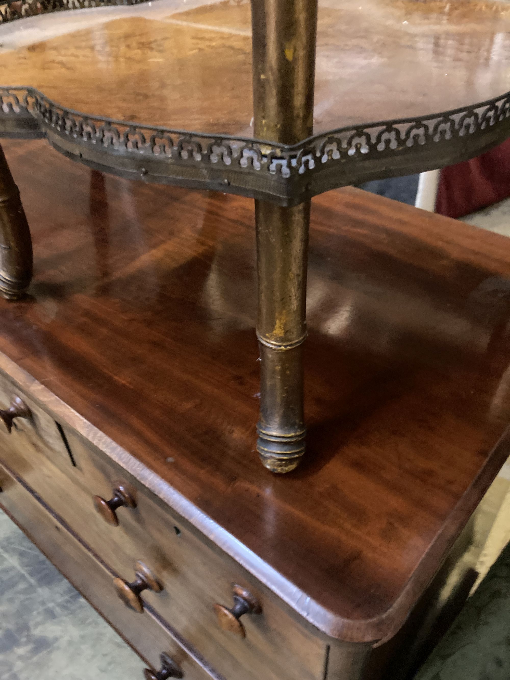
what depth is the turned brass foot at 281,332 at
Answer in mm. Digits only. 656
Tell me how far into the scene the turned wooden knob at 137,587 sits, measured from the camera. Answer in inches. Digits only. 32.6
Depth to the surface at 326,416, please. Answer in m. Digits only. 0.762
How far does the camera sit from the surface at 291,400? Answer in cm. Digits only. 69.0
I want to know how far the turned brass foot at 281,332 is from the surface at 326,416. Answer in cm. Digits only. 13.6
